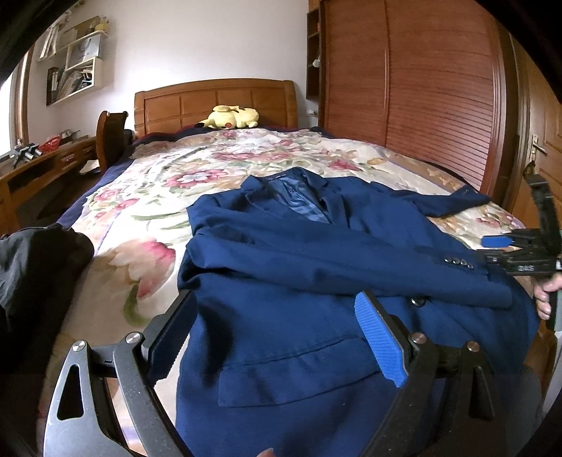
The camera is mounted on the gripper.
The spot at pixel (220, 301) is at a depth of 0.219 meters.
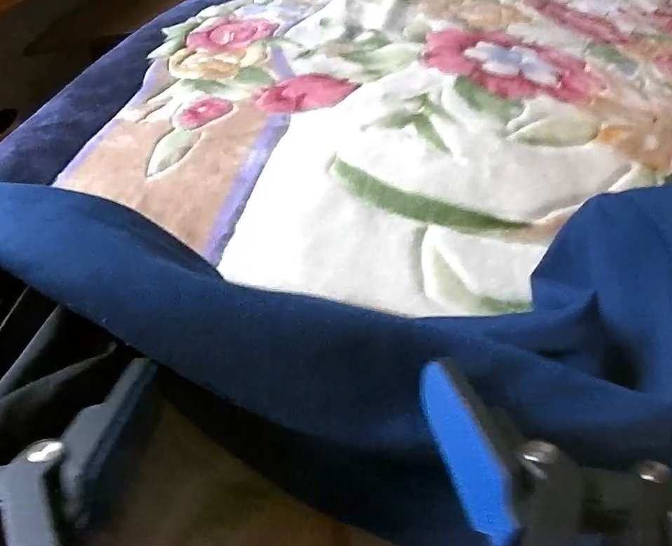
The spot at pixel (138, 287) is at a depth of 0.111 meters.
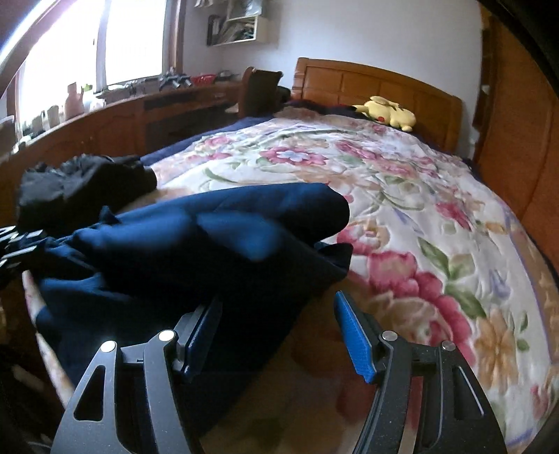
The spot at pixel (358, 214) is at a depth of 0.512 meters.
